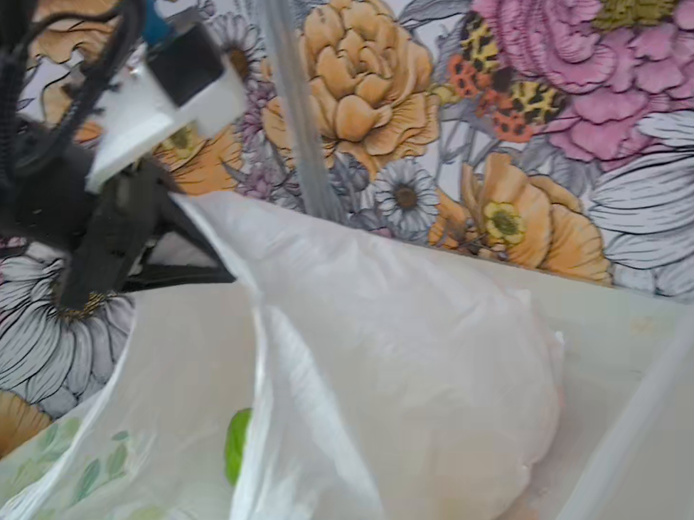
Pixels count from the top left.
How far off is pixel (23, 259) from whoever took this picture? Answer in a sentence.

Along the camera's viewing axis, pixel (23, 259) is 59.2cm out.

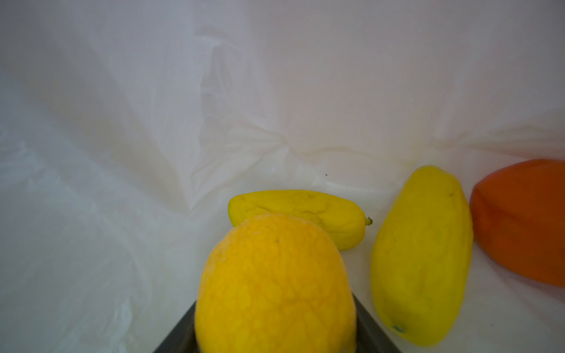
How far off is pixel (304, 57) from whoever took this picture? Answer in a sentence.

Along the camera's viewing axis, pixel (304, 57) is 26.3cm out.

